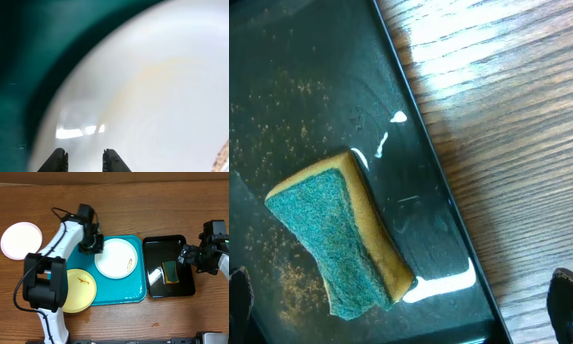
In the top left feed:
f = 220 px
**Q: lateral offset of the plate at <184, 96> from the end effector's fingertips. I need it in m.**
right: 0.065 metres

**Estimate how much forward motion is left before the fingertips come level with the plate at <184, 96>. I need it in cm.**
5.1 centimetres

